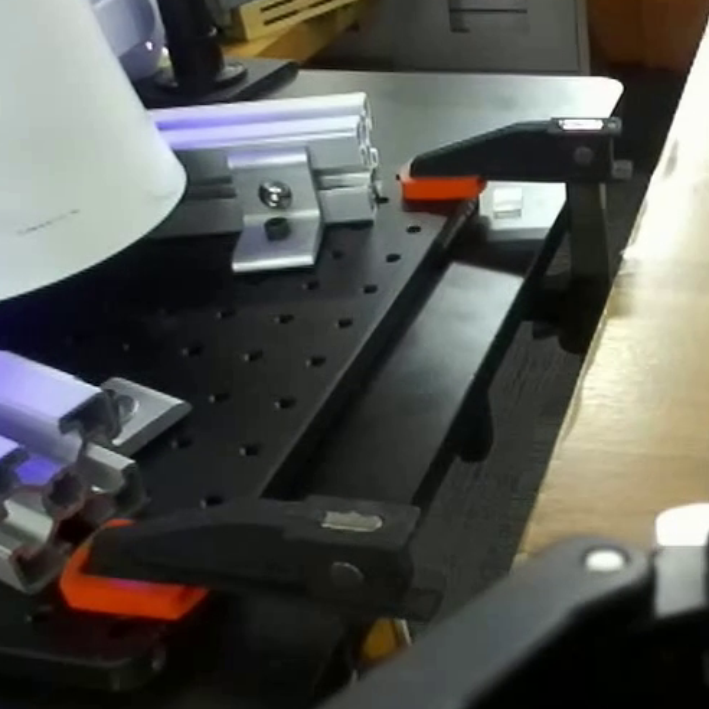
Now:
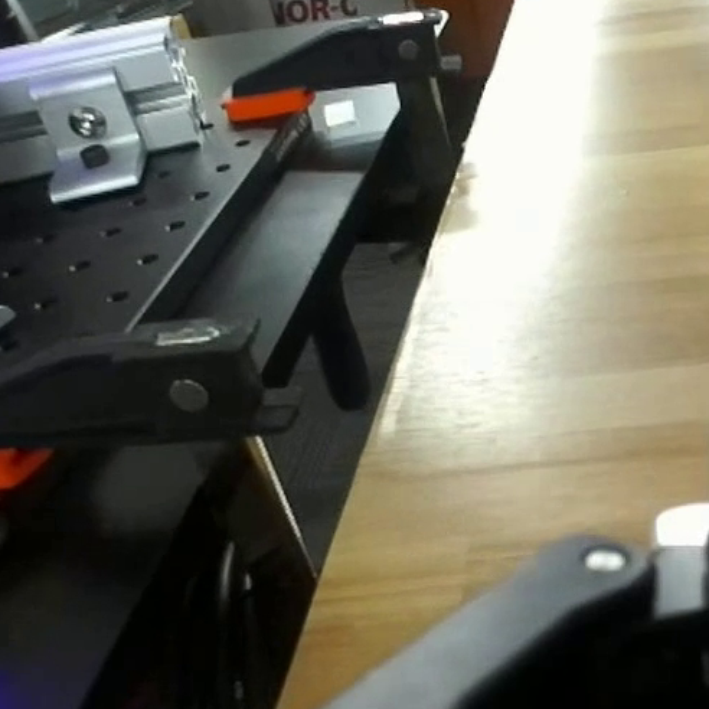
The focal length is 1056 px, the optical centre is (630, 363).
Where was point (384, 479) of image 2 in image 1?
hidden
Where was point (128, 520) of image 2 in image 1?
[274, 657]
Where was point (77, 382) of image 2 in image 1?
[248, 546]
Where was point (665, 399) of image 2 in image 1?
out of view
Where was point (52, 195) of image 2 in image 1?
[234, 263]
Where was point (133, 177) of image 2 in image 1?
[309, 257]
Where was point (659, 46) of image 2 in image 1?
out of view
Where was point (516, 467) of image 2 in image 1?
hidden
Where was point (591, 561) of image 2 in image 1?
on the gripper
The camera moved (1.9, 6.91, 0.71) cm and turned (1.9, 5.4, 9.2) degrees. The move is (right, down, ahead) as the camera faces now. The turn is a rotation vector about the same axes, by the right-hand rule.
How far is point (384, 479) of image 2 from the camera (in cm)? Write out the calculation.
Same point in image 1: hidden, so can't triangulate
Depth by eye ≈ 28.5 cm
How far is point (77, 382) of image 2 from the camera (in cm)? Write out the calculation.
Same point in image 1: (248, 546)
Lens distortion: small
With the camera's turn undone = (248, 546) rotated by (-1.9, -5.4, -9.2) degrees = (168, 660)
Shift in y = 660 − 382 = 278 px
Pixels from centre = 660 − 363 = 297 px
Depth = (focal length × move down − pixels from centre × move ahead) / shift = (1056 × 6.91 − 297 × 0.71) / 278 = (7296.96 − 210.87) / 278 = 7086.09 / 278 = 25.5 cm
